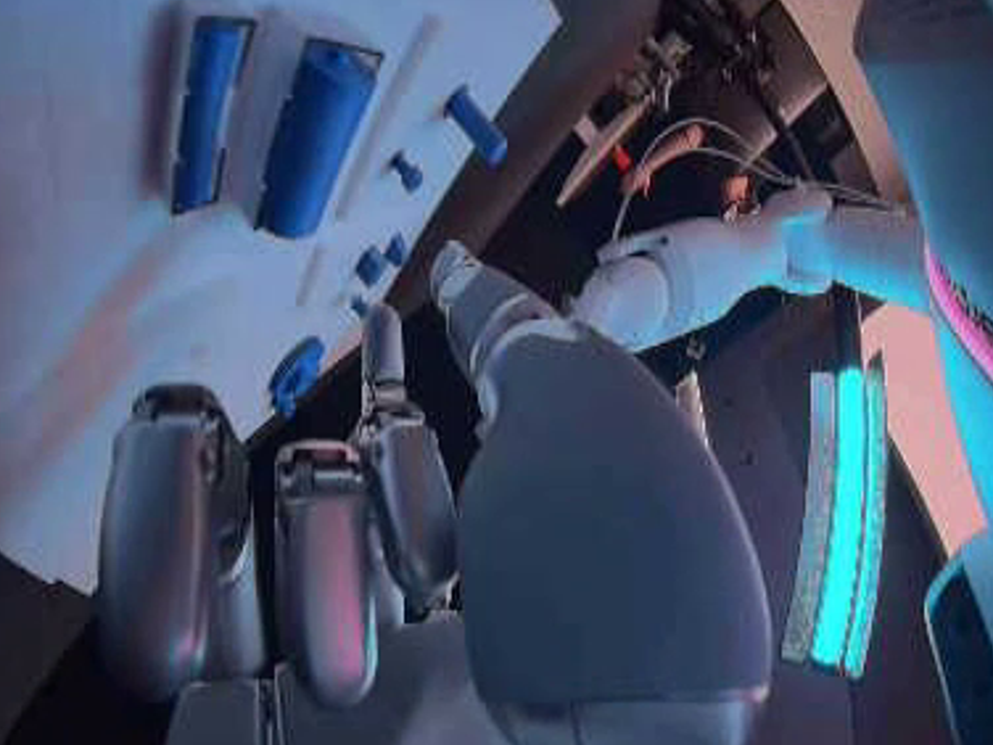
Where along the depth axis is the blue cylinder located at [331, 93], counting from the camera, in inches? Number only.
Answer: 3.7
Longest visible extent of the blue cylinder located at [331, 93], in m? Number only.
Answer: 0.062
